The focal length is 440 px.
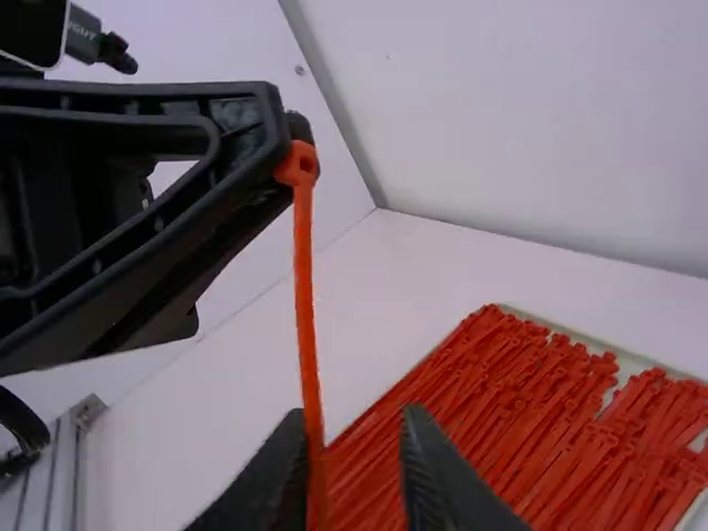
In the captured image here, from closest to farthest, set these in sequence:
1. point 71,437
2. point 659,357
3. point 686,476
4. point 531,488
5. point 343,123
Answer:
point 686,476, point 531,488, point 659,357, point 71,437, point 343,123

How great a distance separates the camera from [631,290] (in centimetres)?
45.7

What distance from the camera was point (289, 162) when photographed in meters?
0.09

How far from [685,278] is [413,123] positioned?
426 mm

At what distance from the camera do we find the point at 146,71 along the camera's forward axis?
64.6 centimetres

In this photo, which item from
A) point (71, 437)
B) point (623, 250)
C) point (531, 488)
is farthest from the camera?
point (71, 437)

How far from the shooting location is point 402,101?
68.0cm

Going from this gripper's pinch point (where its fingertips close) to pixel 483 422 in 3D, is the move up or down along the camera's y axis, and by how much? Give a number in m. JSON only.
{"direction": "down", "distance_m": 0.102}

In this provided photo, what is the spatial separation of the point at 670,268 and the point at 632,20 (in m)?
0.26

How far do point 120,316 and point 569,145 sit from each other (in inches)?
20.27

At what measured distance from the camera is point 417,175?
0.77m

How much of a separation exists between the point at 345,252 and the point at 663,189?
503 millimetres

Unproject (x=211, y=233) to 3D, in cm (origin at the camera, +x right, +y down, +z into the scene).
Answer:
(-3.2, -0.8, 9.6)

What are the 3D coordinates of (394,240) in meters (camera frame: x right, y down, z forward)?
(0.069, -0.053, 0.771)

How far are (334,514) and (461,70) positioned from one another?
52.4 cm

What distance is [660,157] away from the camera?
0.42 meters

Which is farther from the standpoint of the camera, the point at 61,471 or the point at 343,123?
the point at 343,123

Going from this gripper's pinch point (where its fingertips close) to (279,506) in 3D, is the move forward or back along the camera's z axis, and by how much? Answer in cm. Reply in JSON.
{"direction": "back", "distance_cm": 3.3}

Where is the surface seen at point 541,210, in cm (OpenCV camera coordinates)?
(25.1, -8.1, 58.4)

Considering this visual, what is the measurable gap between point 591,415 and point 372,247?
489mm

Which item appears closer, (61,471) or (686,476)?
(686,476)

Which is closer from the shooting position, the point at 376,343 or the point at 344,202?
the point at 376,343

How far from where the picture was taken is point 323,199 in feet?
2.77

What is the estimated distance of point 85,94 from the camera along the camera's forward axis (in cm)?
9.2

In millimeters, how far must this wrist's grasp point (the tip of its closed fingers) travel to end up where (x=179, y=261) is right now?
55

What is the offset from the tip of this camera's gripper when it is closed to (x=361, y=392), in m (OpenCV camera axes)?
(0.006, 0.106, 0.408)

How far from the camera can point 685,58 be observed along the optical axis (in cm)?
35.6
